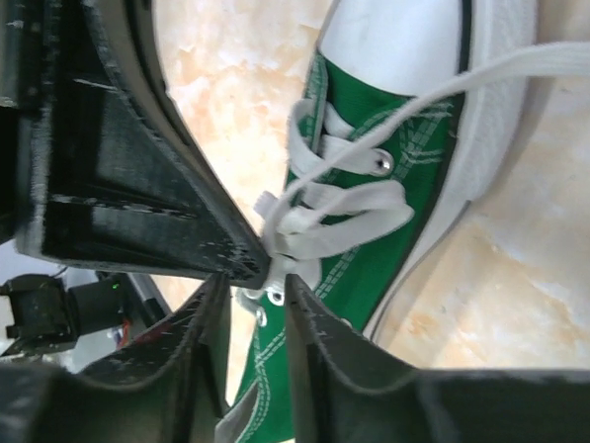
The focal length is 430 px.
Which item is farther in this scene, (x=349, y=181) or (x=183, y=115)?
(x=183, y=115)

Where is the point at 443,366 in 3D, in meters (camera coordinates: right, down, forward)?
(0.067, 0.066, 0.199)

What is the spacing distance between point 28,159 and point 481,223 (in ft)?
0.548

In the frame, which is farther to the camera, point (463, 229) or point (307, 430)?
point (463, 229)

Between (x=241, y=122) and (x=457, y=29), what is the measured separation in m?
0.183

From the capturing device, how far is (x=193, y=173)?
0.470ft

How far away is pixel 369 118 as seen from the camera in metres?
0.149

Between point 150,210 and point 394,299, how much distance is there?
0.420 feet

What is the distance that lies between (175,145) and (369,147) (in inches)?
2.59

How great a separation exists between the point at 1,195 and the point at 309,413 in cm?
12.0

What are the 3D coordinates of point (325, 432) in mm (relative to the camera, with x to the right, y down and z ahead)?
(4, 31, 62)

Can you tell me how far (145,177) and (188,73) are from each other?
225 millimetres

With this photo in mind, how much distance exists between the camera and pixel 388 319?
21.9cm

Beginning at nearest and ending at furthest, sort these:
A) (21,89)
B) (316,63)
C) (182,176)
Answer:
(21,89), (182,176), (316,63)

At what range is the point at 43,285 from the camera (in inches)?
18.22

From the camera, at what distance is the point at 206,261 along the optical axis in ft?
0.512

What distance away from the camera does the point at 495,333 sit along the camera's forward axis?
178 mm

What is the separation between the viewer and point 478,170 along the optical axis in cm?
15.3

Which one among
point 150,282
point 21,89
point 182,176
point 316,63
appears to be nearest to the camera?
point 21,89

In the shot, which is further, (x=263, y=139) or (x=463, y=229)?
(x=263, y=139)

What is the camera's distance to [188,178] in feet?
0.471

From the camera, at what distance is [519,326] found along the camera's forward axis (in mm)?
170

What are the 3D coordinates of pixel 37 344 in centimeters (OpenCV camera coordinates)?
(-28.0, 13.3, 44.1)
